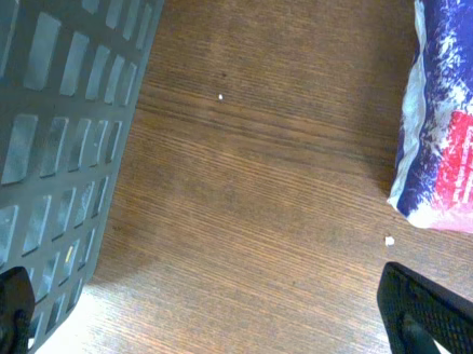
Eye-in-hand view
**Question:** Along the direction of approach, how far does the tissue packet seen at column 472, row 187 lie ahead of the tips?
**Answer:** Roughly 7.9 centimetres ahead of the tips.

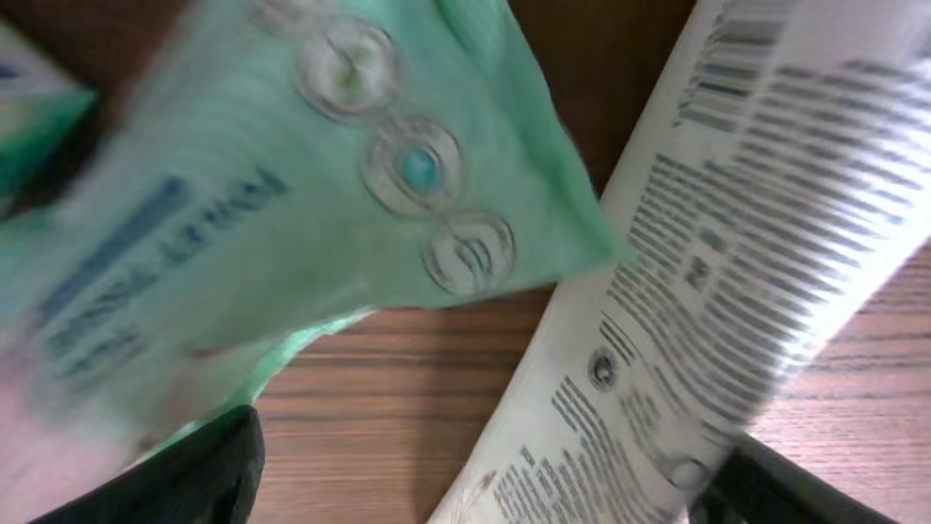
**Question:** Along the direction of approach, how far does the teal packet seen at column 280, row 150 lie ahead of the tips?
**Answer:** Roughly 1.1 centimetres ahead of the tips.

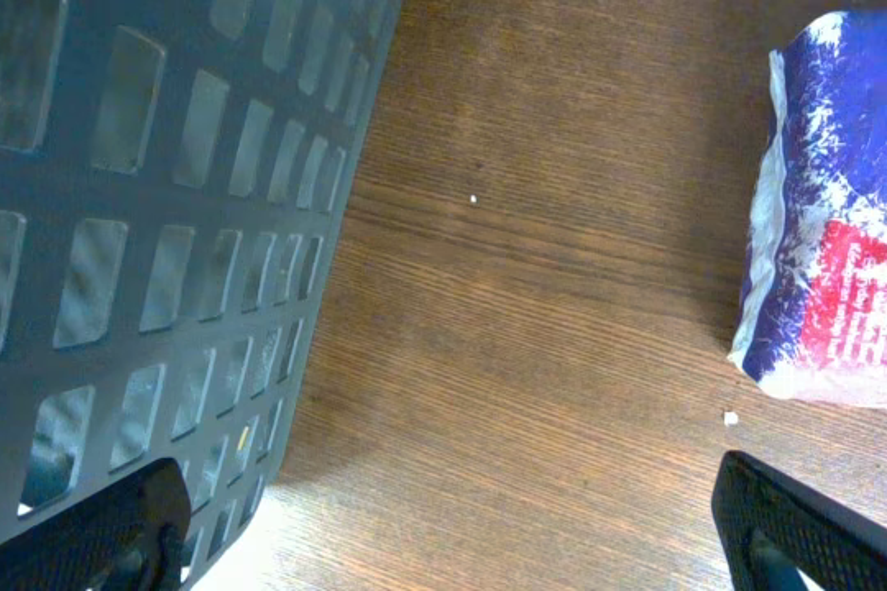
**Question:** Along the direction of approach, how far does the tissue packet seen at column 856, row 335 lie ahead of the tips?
**Answer:** Roughly 8.1 centimetres ahead of the tips.

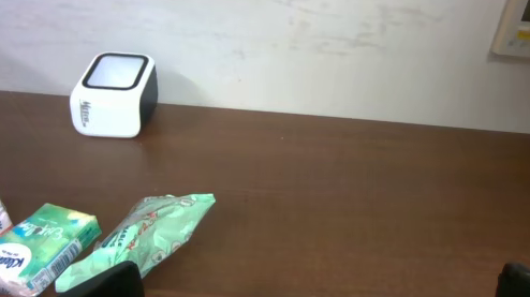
**Question:** Along the direction of approach, how far does the teal pouch seen at column 157, row 228 lie ahead of the tips?
**Answer:** Roughly 16.4 centimetres ahead of the tips.

